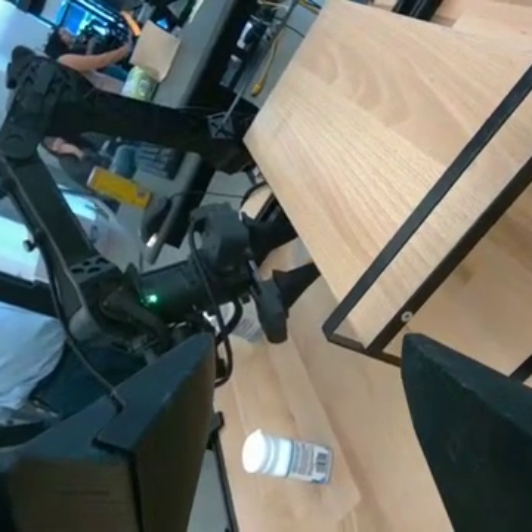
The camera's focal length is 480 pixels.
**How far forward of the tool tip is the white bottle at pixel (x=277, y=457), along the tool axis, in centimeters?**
27.7 centimeters or so.

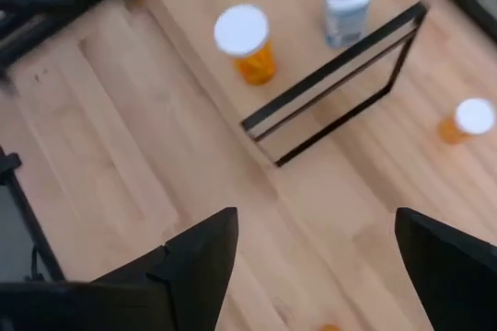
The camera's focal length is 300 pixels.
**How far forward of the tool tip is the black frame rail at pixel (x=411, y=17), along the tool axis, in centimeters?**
20.2 centimeters or so.

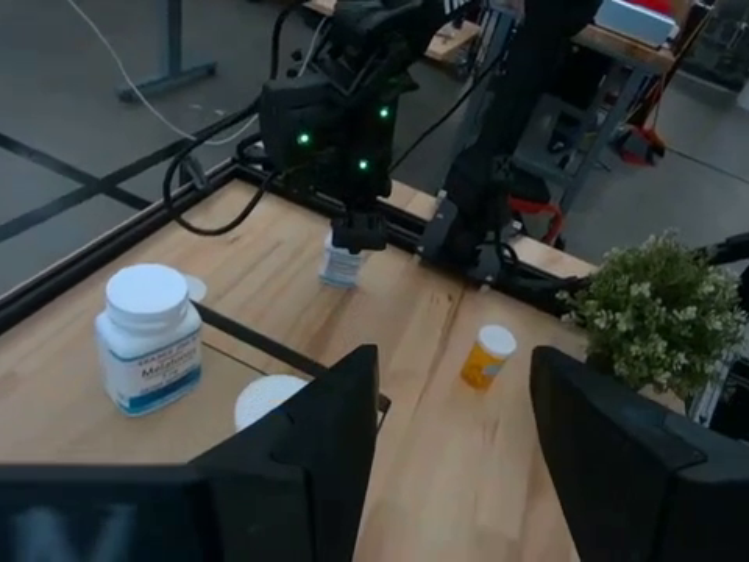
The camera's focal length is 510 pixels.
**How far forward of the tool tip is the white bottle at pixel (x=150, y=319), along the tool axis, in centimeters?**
13.9 centimeters or so.

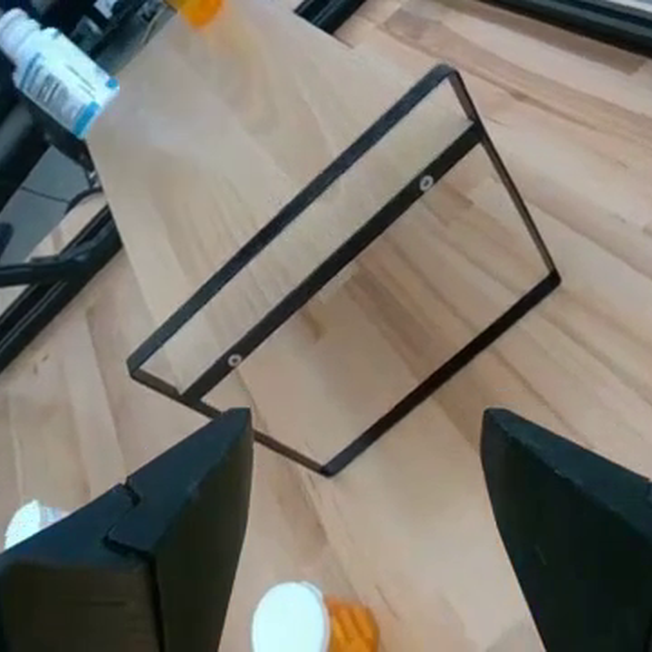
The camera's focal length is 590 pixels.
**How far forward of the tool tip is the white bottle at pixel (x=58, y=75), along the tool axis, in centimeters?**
37.0 centimeters or so.

